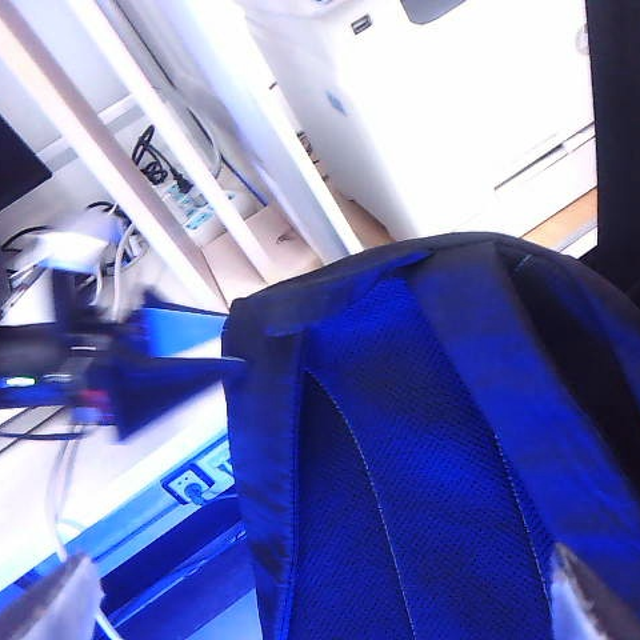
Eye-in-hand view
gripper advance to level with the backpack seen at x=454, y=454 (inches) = 9.4
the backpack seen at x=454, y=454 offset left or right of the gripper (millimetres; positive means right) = 52
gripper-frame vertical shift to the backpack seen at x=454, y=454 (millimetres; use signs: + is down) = 210
